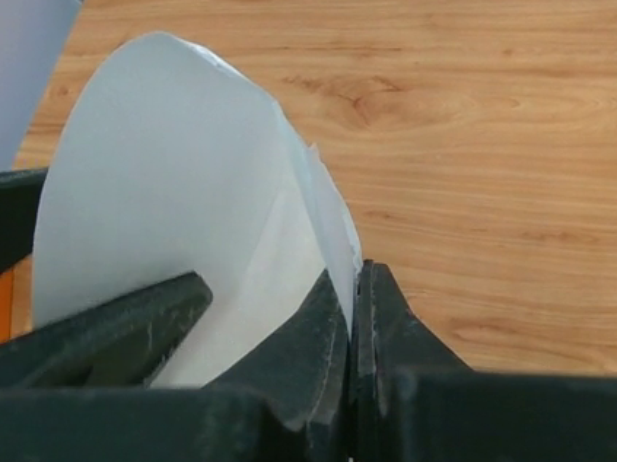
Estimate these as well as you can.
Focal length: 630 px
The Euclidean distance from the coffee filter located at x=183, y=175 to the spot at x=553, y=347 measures 15 in.
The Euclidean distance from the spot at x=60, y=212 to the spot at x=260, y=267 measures 2 in.
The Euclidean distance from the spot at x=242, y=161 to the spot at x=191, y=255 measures 1 in.
